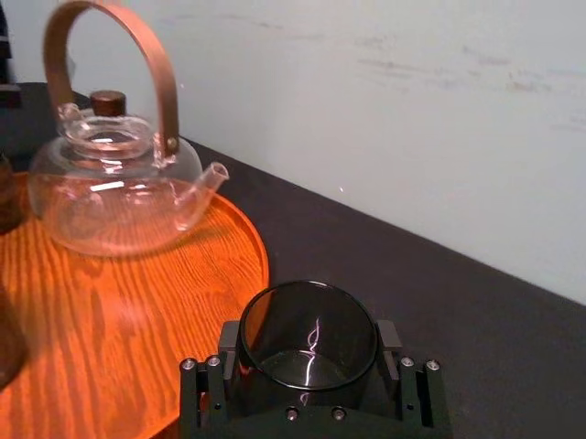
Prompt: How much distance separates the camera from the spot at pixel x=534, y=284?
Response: 33.8 cm.

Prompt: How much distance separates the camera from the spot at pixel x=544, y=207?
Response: 32.4 cm.

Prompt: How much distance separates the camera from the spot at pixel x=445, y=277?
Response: 33.3 cm.

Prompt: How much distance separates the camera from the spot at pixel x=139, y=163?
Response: 28.0 cm.

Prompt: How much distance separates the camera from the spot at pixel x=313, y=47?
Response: 39.5 cm.

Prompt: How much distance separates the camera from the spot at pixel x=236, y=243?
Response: 33.4 cm.

